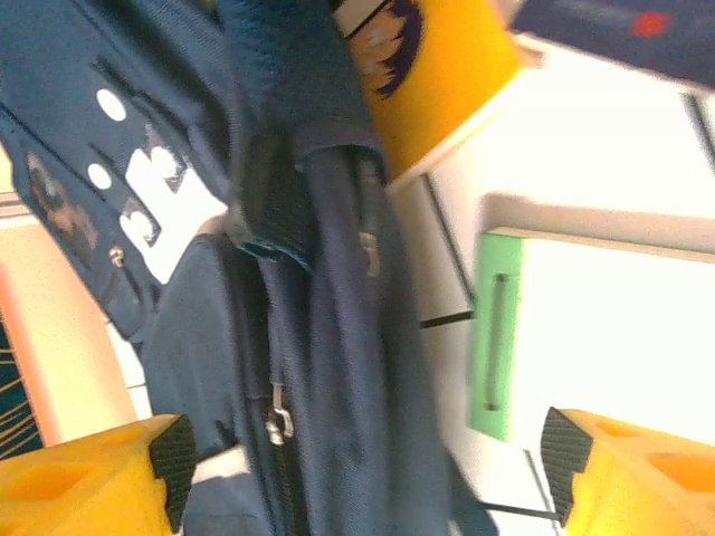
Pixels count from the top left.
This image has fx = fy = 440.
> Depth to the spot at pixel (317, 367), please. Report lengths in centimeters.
14.8
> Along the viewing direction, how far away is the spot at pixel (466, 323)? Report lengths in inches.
8.3
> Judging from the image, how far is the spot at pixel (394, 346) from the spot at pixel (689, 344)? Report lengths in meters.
0.094
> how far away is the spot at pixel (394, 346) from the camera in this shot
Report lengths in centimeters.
16.1
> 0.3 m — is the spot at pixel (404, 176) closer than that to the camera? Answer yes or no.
yes
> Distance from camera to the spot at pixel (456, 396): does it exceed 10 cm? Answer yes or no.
yes
